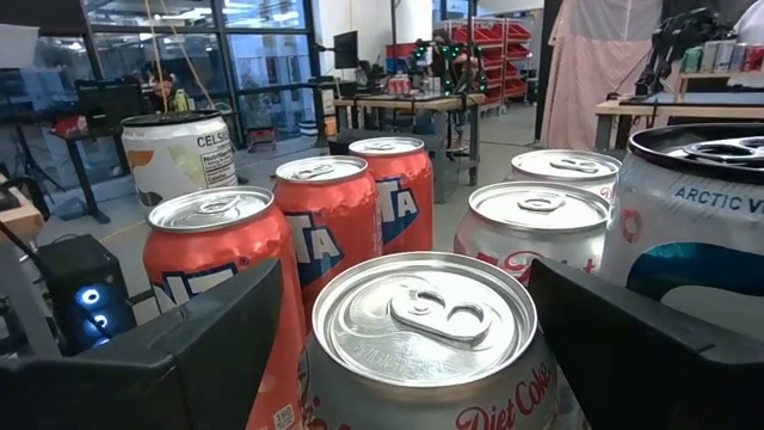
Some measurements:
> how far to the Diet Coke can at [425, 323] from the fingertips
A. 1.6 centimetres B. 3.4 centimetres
A
